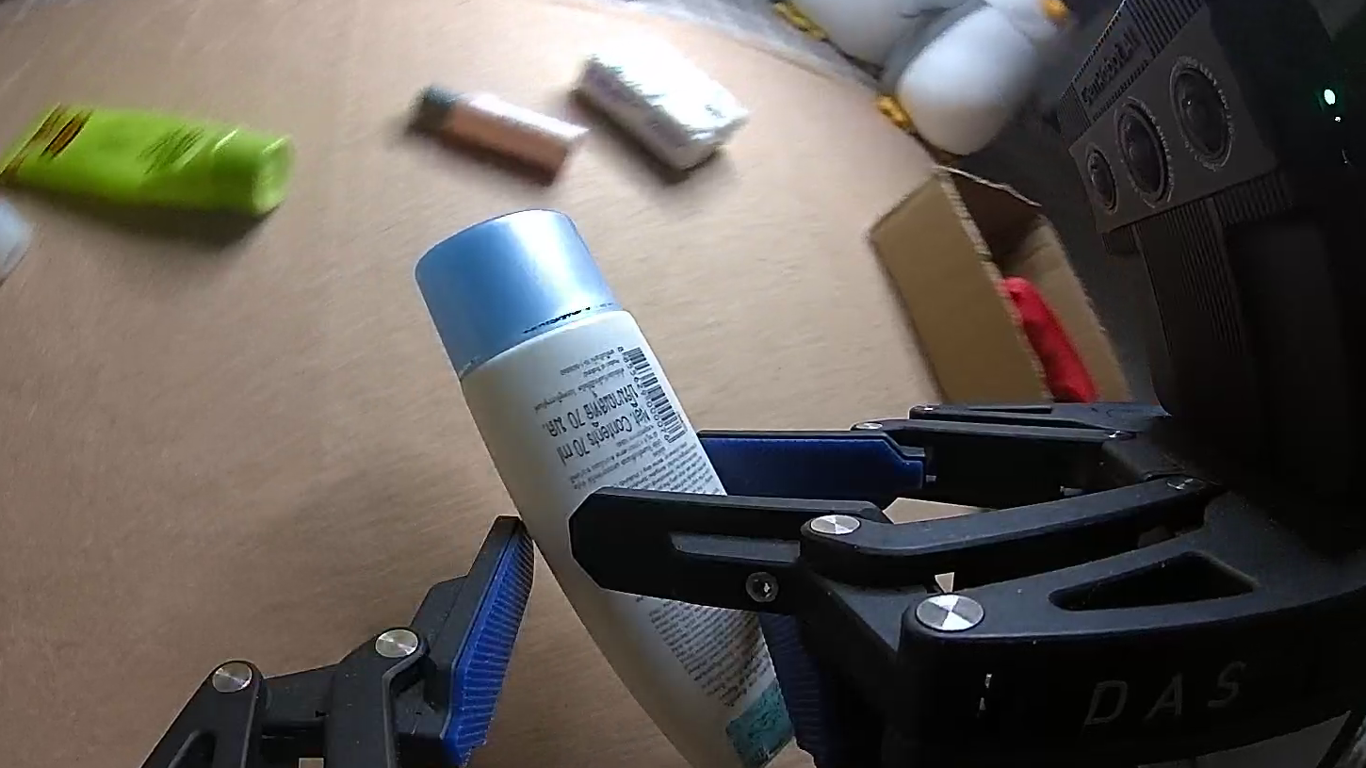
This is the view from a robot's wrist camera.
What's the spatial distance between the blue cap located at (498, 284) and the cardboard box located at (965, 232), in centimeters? Estimated: 25.3 cm.
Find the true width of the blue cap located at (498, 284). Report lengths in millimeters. About 36 mm.
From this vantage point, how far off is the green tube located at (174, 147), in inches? The camera is 5.8 in from the green tube located at (174, 147).
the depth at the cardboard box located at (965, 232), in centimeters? 26.0 cm, roughly.
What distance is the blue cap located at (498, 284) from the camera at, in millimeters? The blue cap located at (498, 284) sits about 110 mm away.
